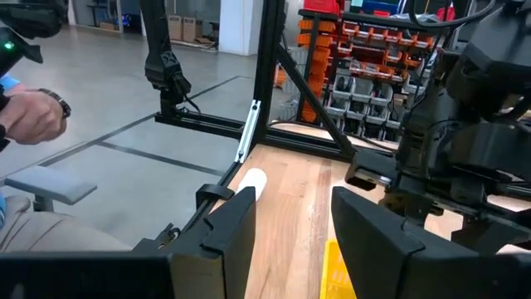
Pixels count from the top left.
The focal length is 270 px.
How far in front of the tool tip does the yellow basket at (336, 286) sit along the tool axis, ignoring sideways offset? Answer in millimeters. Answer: 138
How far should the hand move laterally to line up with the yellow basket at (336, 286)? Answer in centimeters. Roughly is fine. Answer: 7 right
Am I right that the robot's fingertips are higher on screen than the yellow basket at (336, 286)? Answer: yes
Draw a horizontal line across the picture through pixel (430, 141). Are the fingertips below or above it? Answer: below
